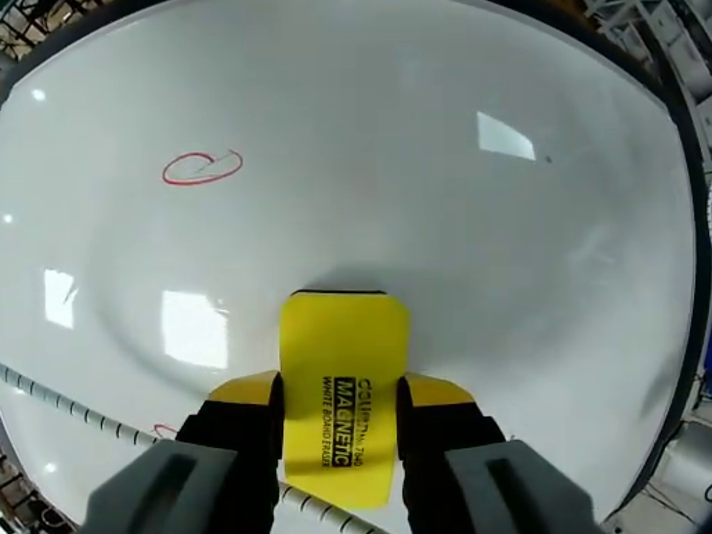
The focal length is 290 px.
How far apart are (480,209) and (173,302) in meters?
0.166

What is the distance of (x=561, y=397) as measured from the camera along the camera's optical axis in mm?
147

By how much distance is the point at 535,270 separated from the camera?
0.142m

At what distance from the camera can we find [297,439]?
96 millimetres

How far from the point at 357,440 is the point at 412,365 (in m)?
0.052

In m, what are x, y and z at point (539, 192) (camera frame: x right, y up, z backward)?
(0.107, 0.041, -0.141)

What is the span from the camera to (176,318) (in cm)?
13.0

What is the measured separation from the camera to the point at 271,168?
0.132 m

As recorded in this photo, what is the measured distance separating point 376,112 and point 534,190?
0.099 metres

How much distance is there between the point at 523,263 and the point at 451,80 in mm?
110

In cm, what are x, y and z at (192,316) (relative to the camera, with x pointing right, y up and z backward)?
(-8.2, -2.6, -13.1)

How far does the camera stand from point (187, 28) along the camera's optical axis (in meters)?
0.124

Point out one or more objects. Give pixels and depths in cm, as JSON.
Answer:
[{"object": "eraser", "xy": [343, 389], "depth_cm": 9.9}]

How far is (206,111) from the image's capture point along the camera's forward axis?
0.128 meters

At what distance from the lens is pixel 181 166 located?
12.8 centimetres
